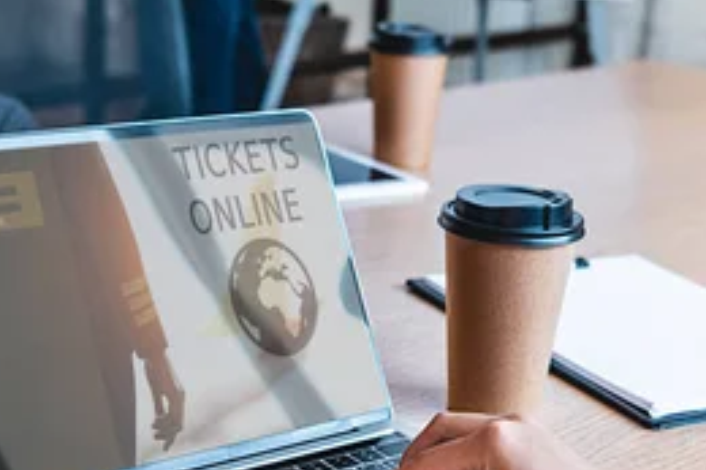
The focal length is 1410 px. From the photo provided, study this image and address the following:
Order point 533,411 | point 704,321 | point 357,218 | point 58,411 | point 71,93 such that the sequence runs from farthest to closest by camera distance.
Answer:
1. point 71,93
2. point 357,218
3. point 704,321
4. point 533,411
5. point 58,411

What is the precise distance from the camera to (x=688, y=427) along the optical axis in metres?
0.94

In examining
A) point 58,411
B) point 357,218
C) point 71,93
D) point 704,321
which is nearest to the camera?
point 58,411

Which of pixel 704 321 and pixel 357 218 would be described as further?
pixel 357 218

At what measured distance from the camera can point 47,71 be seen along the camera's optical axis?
1.86m

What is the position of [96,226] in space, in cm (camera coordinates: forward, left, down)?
(80, 14, 0)

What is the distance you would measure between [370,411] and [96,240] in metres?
0.20

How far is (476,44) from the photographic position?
152 inches

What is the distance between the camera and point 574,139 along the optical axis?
1.71 meters

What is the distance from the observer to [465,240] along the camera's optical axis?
2.80 feet

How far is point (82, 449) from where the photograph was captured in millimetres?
756

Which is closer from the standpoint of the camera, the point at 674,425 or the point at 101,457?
the point at 101,457

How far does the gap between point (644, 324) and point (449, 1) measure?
316cm

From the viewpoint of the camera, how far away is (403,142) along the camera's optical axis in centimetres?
151

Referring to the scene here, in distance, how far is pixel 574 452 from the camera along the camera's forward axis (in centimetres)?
83

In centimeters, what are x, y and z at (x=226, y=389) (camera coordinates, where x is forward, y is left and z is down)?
(82, 7, 9)

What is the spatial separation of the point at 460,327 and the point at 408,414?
3.1 inches

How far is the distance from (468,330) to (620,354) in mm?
195

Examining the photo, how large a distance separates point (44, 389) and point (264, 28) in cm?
305

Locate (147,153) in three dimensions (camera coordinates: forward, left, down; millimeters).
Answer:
(821, 119, -47)

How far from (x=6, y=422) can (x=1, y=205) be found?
118 mm

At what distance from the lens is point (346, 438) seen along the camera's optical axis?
86 centimetres

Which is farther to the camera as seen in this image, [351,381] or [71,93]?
[71,93]
